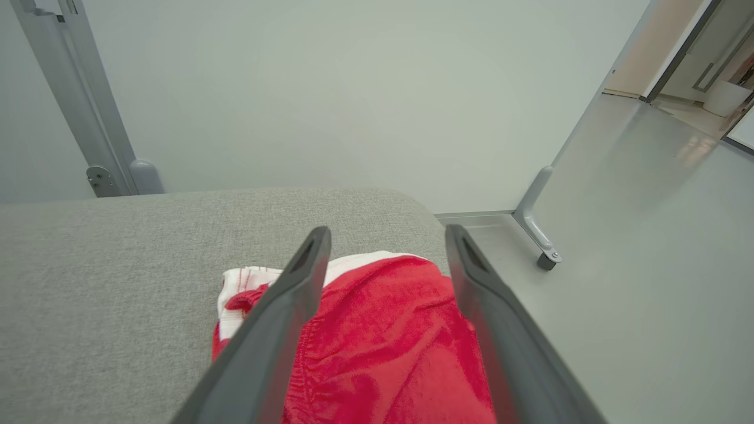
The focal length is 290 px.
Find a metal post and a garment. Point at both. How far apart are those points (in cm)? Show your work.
Metal post: at (89, 118), depth: about 44.3 cm
Garment: at (383, 336), depth: about 17.2 cm
Difference in the image plane: about 51.3 cm
Depth difference = 44.3 - 17.2 = 27.1 cm
Total distance = sqrt(difference in the image plane^2 + depth difference^2) = sqrt(51.3^2 + 27.1^2) = 58.0 cm
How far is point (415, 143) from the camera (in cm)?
66.6
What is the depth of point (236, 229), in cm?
26.9
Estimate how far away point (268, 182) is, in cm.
62.0
